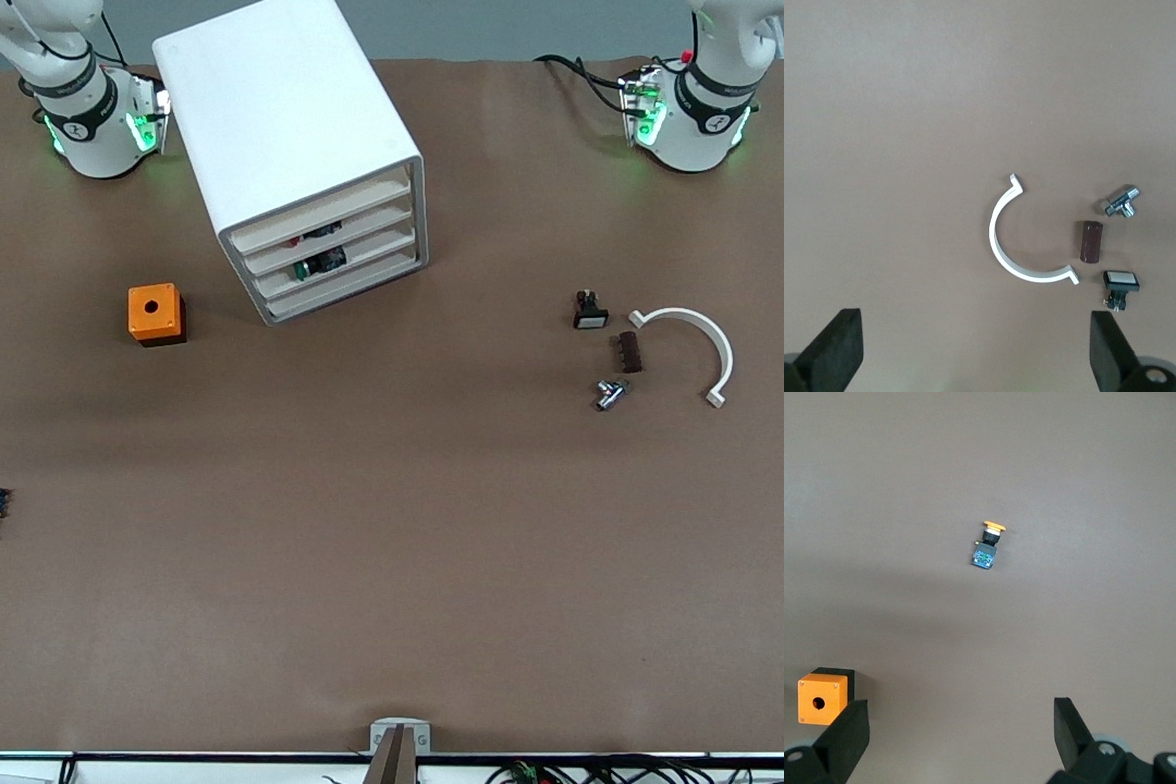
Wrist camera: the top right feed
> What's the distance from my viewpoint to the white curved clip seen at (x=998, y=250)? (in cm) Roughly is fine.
61 cm
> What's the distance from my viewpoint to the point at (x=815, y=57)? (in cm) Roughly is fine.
58 cm
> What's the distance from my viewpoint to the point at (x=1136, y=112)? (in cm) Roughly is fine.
55 cm
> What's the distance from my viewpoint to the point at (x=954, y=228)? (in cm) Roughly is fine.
63 cm
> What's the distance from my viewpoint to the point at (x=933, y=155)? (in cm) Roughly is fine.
60 cm
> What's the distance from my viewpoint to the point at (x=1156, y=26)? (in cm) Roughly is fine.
52 cm
